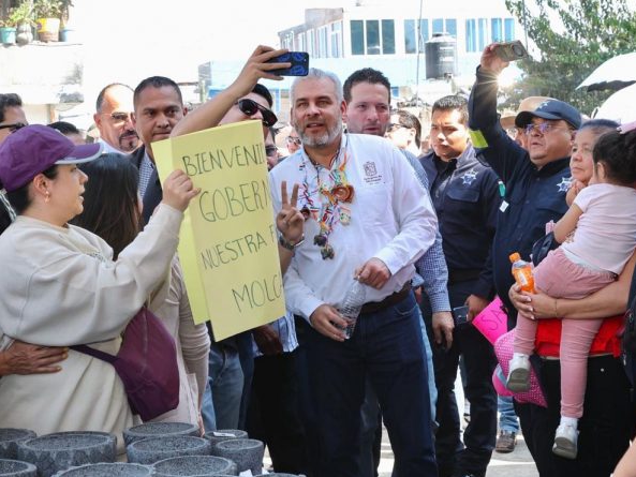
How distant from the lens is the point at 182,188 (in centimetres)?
354

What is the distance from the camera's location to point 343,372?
4.93 metres

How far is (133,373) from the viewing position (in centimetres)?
347

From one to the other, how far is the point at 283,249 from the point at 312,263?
19 cm

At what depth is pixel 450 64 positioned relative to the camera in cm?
2165

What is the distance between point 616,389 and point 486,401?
2.15 meters

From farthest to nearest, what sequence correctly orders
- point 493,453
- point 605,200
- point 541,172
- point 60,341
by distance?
point 493,453
point 541,172
point 605,200
point 60,341

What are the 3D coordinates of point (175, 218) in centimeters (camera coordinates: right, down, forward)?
(-49, -7, 350)

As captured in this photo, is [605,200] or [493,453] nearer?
[605,200]

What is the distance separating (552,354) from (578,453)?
18.2 inches

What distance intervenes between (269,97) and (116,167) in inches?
90.7

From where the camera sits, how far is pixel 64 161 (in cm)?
356

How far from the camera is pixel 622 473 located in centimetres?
267

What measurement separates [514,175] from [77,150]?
277 cm

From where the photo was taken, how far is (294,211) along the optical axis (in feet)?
15.5

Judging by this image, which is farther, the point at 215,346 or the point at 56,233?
the point at 215,346

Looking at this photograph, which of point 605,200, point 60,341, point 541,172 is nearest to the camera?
point 60,341

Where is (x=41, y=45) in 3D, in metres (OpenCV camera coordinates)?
(-5.58, -3.89, 20.78)

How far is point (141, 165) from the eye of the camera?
5.40 m

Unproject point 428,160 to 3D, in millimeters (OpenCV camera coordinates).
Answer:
(791, -561, 7316)

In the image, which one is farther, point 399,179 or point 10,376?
point 399,179

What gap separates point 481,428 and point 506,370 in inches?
69.7

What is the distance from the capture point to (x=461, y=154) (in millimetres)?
7026
